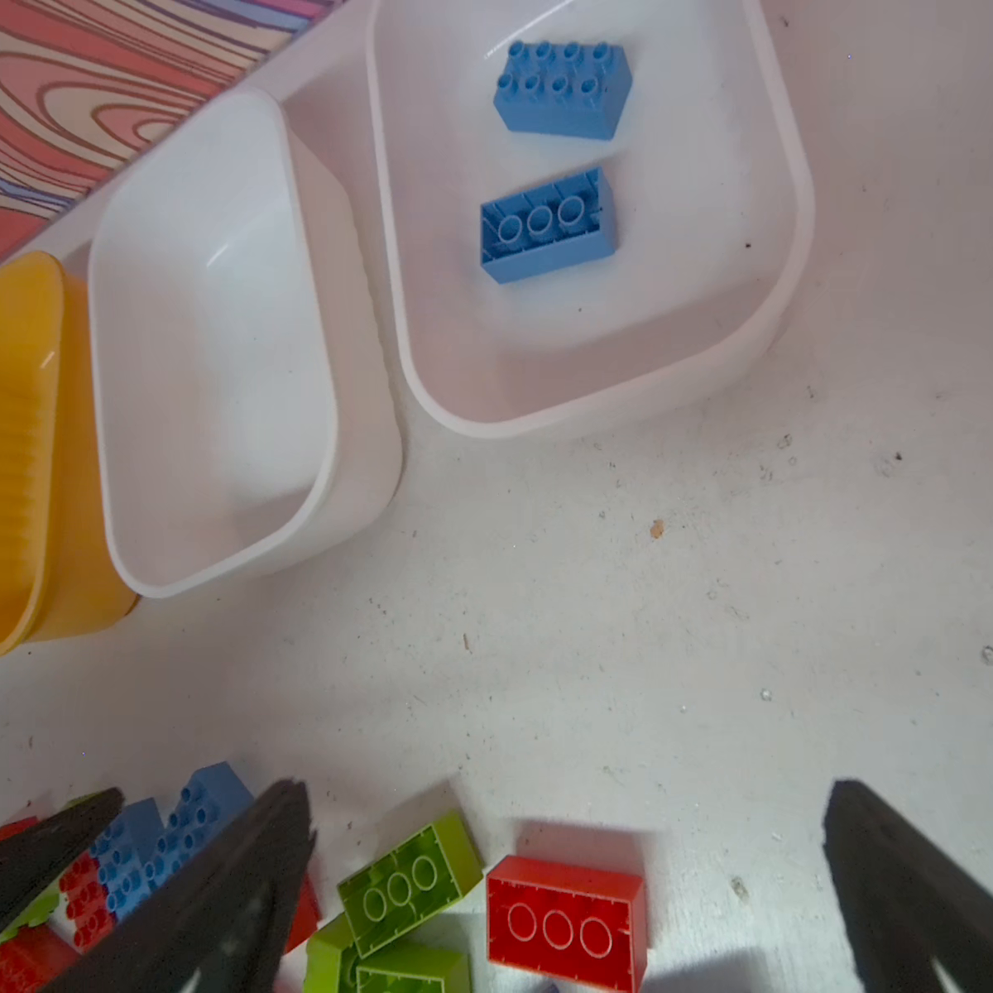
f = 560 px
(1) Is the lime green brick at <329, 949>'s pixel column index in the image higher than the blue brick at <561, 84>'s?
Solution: no
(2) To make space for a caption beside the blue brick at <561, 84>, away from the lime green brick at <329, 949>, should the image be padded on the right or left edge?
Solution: right
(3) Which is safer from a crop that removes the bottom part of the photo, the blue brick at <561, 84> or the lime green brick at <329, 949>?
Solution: the blue brick
